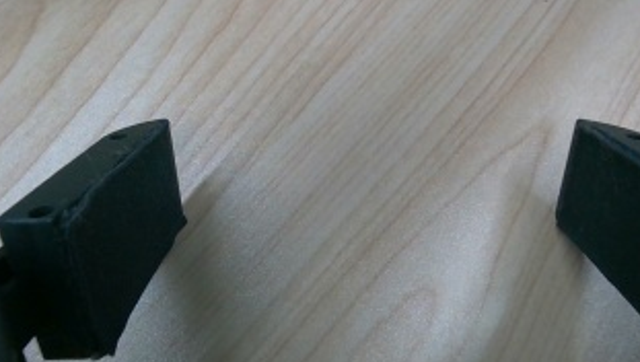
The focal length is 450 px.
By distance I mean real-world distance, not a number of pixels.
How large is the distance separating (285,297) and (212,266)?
0.055 feet

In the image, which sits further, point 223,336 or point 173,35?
point 173,35

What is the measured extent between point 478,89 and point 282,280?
0.07 m

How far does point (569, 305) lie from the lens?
91 mm

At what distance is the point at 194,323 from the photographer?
0.09m

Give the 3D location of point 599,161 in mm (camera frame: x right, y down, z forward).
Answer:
(46, -3, 71)

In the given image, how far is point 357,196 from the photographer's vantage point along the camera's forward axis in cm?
10.0

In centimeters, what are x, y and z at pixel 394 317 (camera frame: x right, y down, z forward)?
(1.5, 2.8, 9.1)

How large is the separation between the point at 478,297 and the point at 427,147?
3.5cm

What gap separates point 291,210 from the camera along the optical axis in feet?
0.33

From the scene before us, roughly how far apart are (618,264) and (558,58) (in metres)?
0.07

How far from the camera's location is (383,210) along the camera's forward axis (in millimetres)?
99

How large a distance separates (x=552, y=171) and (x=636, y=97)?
0.106ft

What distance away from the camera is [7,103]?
11.2 cm

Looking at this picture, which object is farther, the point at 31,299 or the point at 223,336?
the point at 223,336

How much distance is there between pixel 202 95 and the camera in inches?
4.36

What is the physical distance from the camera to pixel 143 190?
0.234 ft

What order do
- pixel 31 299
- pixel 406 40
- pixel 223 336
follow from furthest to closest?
pixel 406 40, pixel 223 336, pixel 31 299

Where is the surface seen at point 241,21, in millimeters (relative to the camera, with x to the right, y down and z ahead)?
(-21, -43, 118)

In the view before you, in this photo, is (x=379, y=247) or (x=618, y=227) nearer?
(x=618, y=227)

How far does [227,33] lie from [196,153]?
3.5 centimetres

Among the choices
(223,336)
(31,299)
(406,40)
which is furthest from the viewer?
(406,40)

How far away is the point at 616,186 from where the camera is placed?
67 mm
